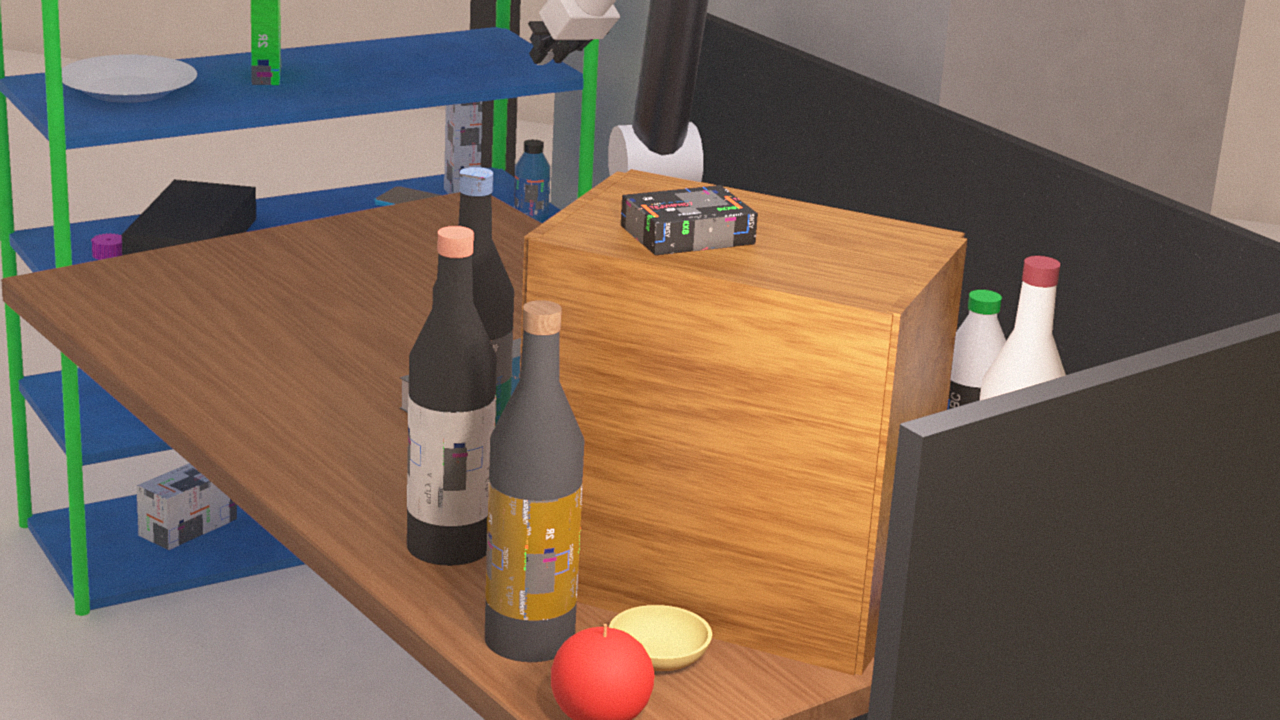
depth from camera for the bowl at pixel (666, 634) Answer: about 1.92 m
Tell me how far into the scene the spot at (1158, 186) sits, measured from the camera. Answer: about 3.18 m
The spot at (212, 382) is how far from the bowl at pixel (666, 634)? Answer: about 0.66 m
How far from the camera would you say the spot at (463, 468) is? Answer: about 1.98 m
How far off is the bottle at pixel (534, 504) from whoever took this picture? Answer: about 1.82 m
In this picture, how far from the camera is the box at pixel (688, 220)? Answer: about 1.84 m
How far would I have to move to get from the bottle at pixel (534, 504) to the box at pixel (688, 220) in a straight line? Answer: about 0.26 m
